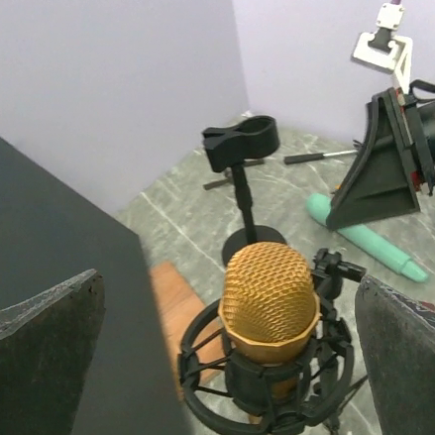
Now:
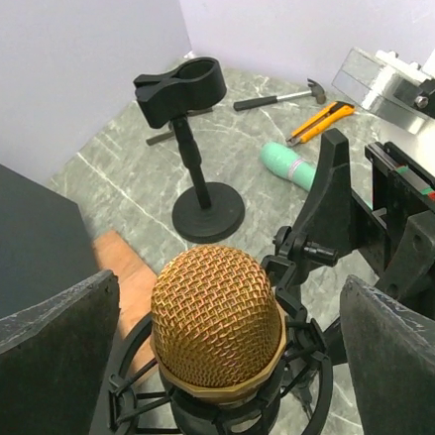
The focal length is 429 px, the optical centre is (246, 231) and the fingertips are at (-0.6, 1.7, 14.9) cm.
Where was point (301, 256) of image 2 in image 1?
[335, 272]
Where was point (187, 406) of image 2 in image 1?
[241, 362]
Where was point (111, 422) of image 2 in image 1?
[180, 378]
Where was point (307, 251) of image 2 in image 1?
[340, 268]
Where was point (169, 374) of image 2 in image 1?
[232, 331]
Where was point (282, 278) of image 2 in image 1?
[319, 287]
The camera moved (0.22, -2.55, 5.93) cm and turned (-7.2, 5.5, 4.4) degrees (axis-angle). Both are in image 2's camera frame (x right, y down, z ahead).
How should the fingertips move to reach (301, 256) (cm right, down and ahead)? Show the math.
Same point in image 1: (335, 272)
Lens distortion: small
Without the rotation = (335, 272) rotated by (7.2, -5.5, -4.4) degrees = (293, 213)
Disparity in y = 213 - 256 = -43 px
Pixels from centre = 213 - 231 = -18 px
Depth = (focal length * move down - pixels from centre * move ahead) / disparity = (429 * (-2.55) - (-18) * 5.93) / (-43) = (-1093.95 - (-106.74)) / (-43) = -987.21 / (-43) = 23.0 cm
Right of the camera = (x - centre x) * depth / focal length = (301 - 246) * 23.0 / 429 = 2.9 cm
Down from the camera = (y - centre y) * depth / focal length = (256 - 231) * 23.0 / 429 = 1.3 cm
Offset = (right, down, depth) - fingertips = (2.9, 1.3, 23.0) - (-0.6, 1.7, 14.9) = (3.5, -0.4, 8.1) cm
If I closed now, would that point be between the fingertips? no
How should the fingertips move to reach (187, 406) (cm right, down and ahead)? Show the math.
Same point in image 1: (241, 362)
Lens distortion: small
Without the rotation = (241, 362) rotated by (7.2, -5.5, -4.4) degrees = (208, 307)
Disparity in y = 307 - 406 = -99 px
Pixels from centre = 307 - 231 = 76 px
Depth = (focal length * move down - pixels from centre * move ahead) / disparity = (429 * (-2.55) - 76 * 5.93) / (-99) = (-1093.95 - 450.68) / (-99) = -1544.63 / (-99) = 15.6 cm
Right of the camera = (x - centre x) * depth / focal length = (187 - 246) * 15.6 / 429 = -2.1 cm
Down from the camera = (y - centre y) * depth / focal length = (406 - 231) * 15.6 / 429 = 6.4 cm
Offset = (right, down, depth) - fingertips = (-2.1, 6.4, 15.6) - (-0.6, 1.7, 14.9) = (-1.5, 4.7, 0.7) cm
If I closed now, would that point be between the fingertips? no
